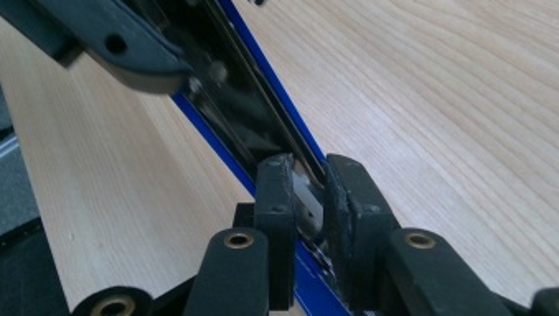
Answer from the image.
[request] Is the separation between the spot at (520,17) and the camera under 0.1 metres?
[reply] no
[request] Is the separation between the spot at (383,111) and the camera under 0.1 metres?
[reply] no
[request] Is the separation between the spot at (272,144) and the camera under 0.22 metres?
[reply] yes
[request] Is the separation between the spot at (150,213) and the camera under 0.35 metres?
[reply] yes
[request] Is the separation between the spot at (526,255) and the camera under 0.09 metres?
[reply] no
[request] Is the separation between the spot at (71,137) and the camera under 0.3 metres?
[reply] yes
